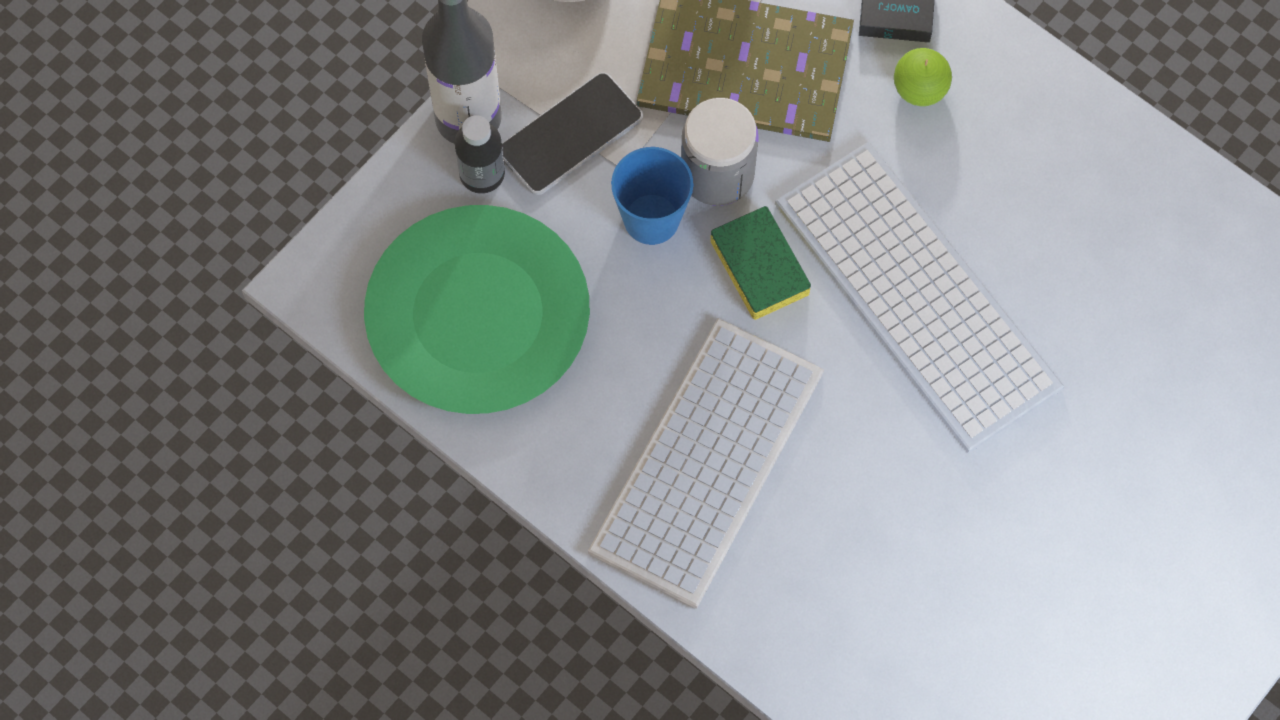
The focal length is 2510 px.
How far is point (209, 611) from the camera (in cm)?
334.1
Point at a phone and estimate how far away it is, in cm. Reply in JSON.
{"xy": [570, 133], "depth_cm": 283.4}
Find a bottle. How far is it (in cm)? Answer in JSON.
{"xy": [479, 155], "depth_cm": 273.8}
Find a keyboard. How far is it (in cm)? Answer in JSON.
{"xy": [706, 463], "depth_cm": 268.6}
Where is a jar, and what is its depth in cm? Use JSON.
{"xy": [720, 150], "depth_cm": 271.2}
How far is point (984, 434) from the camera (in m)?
2.70
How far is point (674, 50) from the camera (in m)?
2.87
